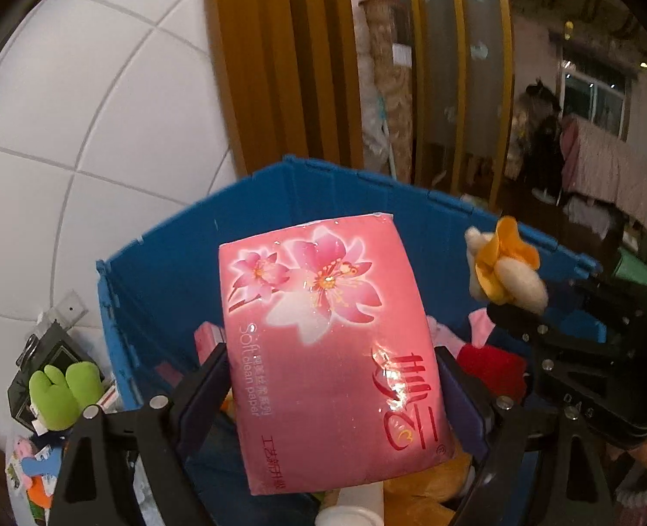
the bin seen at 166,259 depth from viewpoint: 15 in
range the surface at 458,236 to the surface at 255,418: 13 in
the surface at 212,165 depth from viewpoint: 28 in
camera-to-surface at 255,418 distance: 3 in
